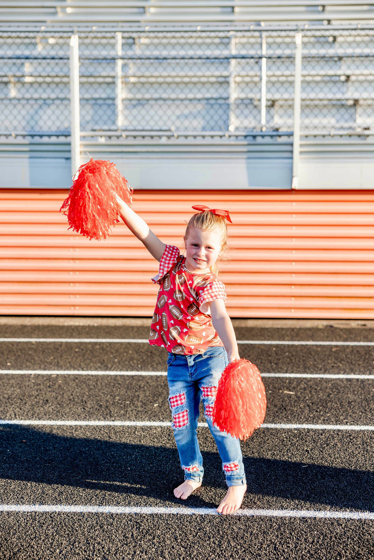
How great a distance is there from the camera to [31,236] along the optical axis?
22.3ft

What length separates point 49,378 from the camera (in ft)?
14.8

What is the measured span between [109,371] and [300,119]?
4962mm

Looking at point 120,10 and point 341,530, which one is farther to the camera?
point 120,10

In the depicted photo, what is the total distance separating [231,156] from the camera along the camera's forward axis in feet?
21.4

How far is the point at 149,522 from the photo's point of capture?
239cm

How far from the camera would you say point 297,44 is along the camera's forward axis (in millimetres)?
6383

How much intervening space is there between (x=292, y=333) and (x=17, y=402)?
353 centimetres

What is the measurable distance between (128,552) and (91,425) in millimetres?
1422

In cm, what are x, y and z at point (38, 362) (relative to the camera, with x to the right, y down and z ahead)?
(-145, 81, 501)

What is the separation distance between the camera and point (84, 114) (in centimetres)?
856

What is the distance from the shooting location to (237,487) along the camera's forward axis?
8.23 ft

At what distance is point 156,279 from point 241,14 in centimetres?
811

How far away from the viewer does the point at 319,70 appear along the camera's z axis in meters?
8.28

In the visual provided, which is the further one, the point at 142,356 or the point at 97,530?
the point at 142,356

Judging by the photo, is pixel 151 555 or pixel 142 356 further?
pixel 142 356

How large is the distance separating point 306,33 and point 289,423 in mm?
6034

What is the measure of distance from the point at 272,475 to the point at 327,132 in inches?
211

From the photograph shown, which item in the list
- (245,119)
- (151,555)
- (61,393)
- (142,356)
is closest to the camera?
(151,555)

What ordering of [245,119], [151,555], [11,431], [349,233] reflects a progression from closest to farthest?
[151,555] < [11,431] < [349,233] < [245,119]

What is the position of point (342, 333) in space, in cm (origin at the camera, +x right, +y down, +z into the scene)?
(192, 66, 631)

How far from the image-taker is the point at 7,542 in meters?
2.25

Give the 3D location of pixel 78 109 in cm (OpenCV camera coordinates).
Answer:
(-140, -219, 656)
